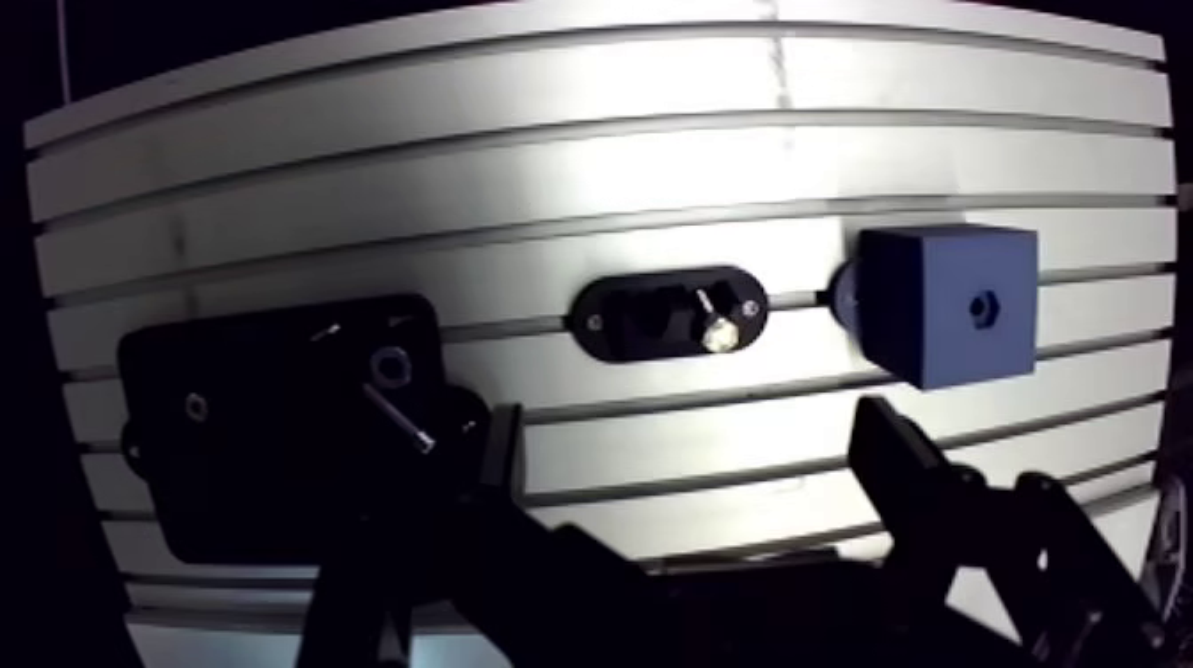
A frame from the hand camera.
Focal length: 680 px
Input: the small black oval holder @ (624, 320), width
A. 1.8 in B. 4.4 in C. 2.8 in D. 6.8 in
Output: A.
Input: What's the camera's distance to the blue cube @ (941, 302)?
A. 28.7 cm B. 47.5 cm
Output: A.
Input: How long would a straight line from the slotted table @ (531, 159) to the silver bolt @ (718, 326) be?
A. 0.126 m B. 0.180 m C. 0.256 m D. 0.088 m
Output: A.
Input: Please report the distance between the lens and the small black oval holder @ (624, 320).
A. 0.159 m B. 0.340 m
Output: B.
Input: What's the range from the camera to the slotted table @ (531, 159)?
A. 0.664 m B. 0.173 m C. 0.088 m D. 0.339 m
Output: D.
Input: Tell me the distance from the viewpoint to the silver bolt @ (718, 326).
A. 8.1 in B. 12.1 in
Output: B.
